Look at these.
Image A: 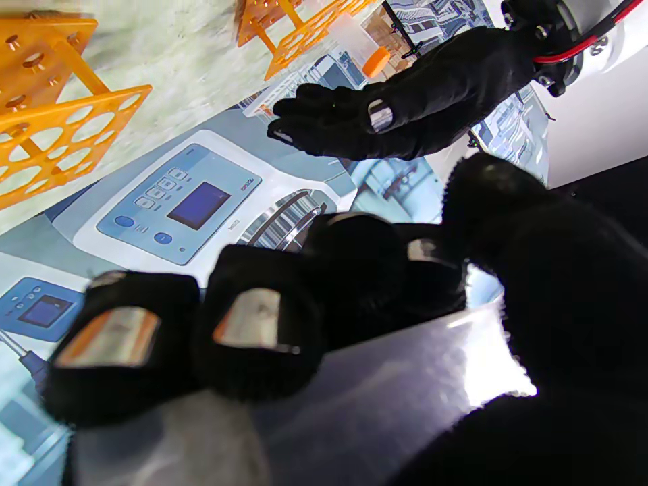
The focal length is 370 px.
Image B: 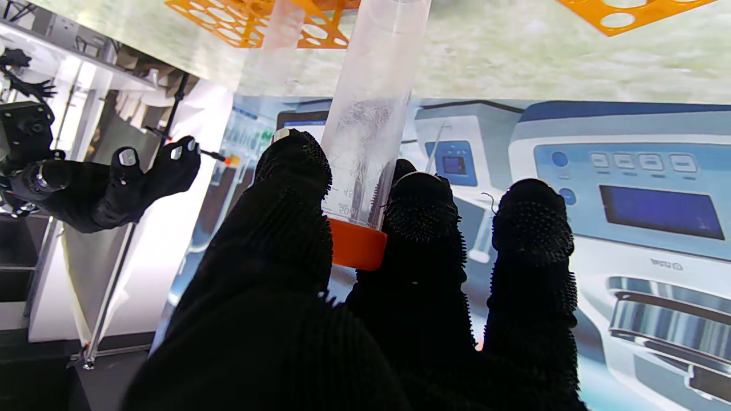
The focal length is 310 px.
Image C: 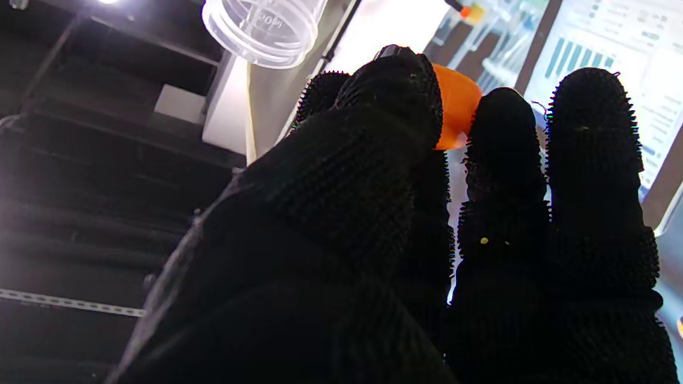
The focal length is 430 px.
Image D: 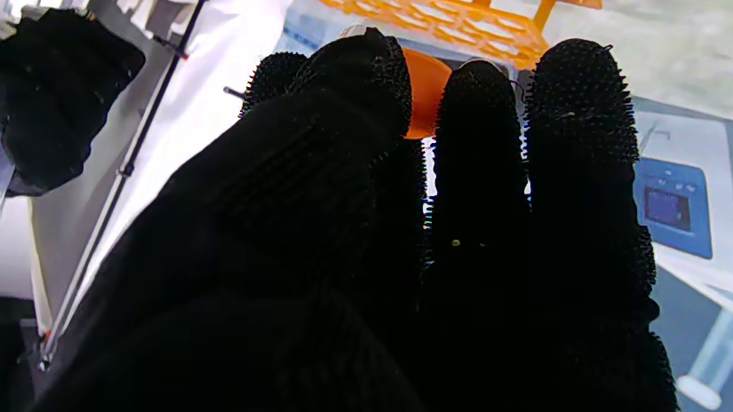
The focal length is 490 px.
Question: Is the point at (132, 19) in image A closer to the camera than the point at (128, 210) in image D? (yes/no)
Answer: yes

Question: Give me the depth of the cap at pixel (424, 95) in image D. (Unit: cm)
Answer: ~12.6 cm

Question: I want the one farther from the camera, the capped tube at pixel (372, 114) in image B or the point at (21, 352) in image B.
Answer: the point at (21, 352) in image B

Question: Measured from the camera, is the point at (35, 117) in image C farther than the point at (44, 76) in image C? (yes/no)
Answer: no

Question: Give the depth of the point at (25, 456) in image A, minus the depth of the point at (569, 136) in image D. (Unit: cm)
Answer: 35.9 cm

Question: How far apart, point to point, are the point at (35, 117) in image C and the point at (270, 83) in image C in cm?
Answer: ~277.6 cm

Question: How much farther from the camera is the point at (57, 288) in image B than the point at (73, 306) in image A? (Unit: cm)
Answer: 255.0 cm

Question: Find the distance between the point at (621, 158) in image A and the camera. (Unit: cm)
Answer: ~347.5 cm

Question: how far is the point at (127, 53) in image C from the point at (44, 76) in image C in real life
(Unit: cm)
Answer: ~76.5 cm

